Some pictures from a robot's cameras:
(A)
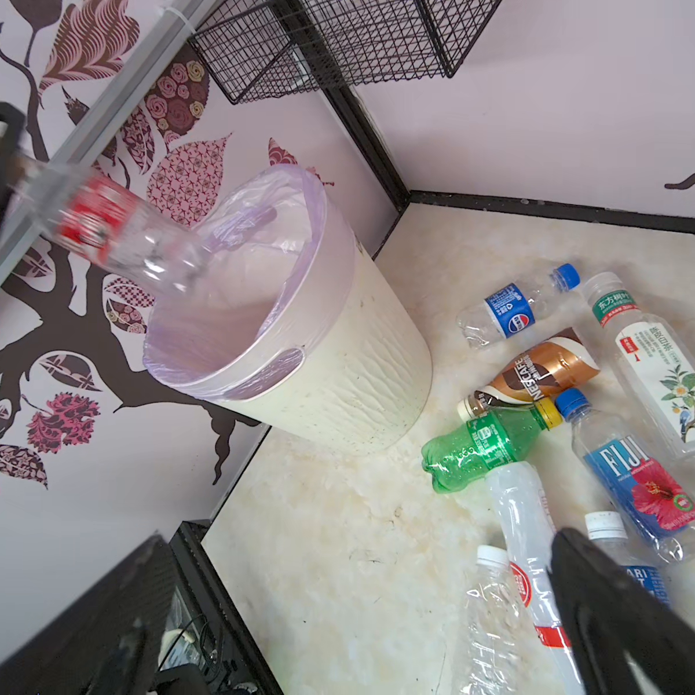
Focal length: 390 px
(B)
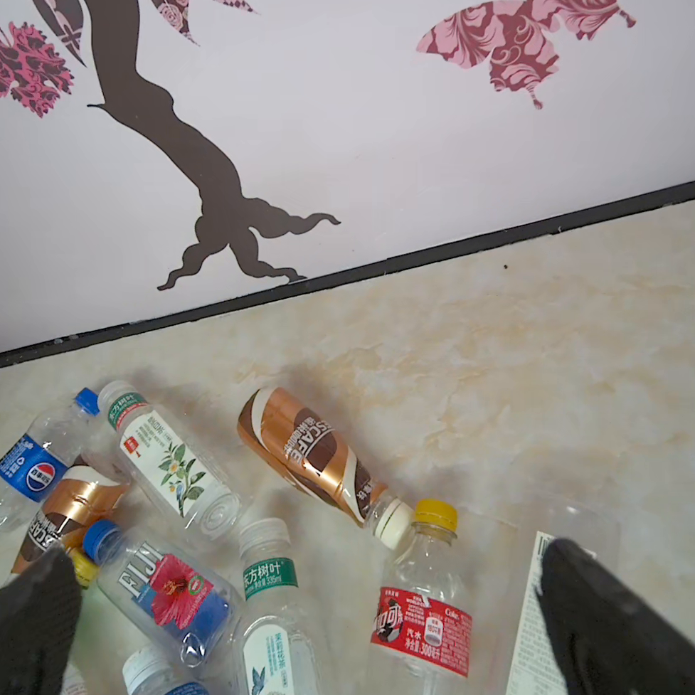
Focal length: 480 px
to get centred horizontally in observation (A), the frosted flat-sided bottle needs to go left.
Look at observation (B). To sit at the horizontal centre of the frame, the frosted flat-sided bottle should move right.
